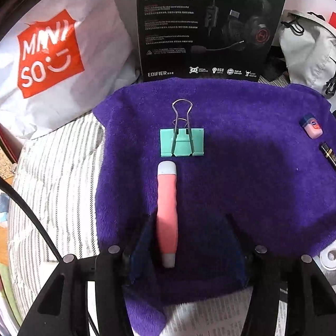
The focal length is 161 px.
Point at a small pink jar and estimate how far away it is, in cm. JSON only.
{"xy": [312, 127], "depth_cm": 17.4}
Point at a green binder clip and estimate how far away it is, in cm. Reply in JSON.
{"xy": [181, 141], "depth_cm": 14.8}
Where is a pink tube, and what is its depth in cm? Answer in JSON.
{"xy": [167, 212], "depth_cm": 12.1}
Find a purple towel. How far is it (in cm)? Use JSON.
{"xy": [242, 157], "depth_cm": 15.9}
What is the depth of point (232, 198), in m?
0.140
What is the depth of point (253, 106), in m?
0.192
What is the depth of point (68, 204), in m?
0.132
